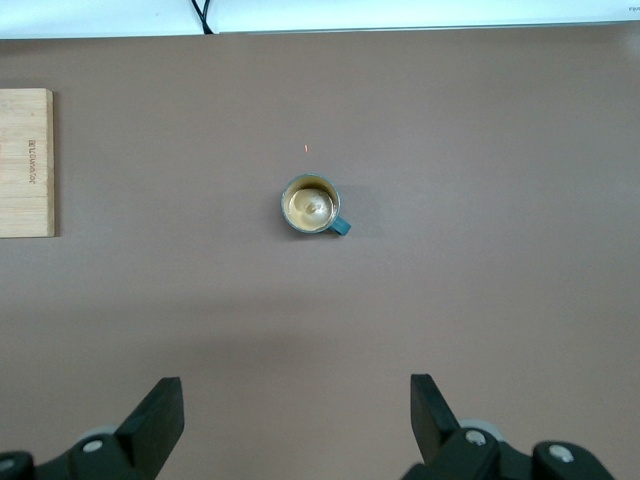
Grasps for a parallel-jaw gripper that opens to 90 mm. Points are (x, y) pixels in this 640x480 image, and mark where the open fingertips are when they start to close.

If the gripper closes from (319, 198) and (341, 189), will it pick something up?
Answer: Yes

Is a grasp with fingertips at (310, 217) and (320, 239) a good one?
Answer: Yes

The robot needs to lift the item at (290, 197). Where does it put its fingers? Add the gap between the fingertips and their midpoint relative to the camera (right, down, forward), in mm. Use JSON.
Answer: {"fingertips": [[324, 205], [344, 196]], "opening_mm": 35, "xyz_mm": [19, -64, 614]}

